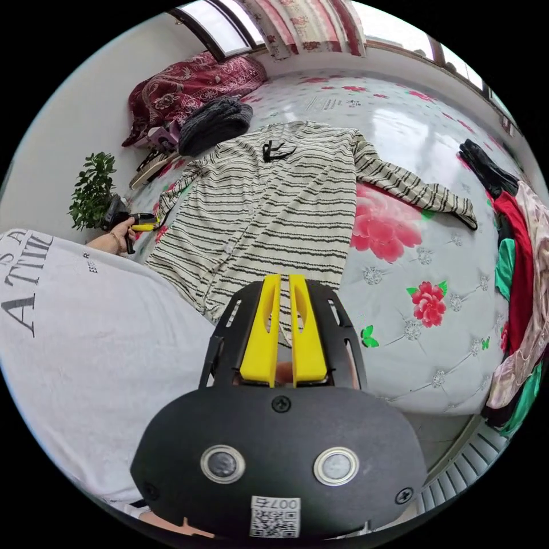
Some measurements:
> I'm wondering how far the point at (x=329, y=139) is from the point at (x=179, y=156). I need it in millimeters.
approx 767 millimeters
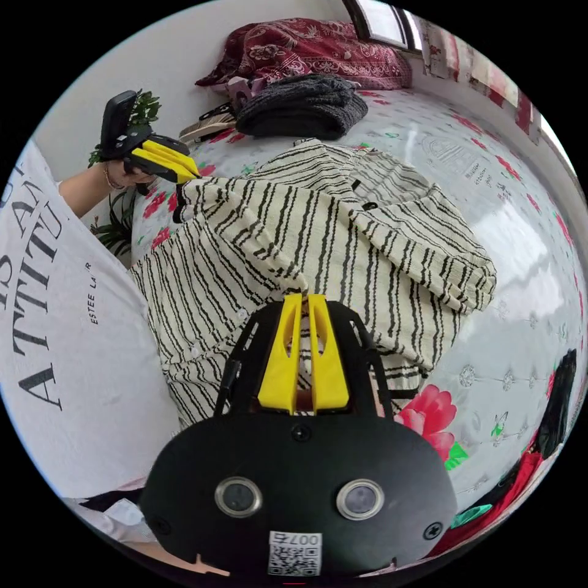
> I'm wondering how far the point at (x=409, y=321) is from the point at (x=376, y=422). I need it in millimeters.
approx 151 millimeters
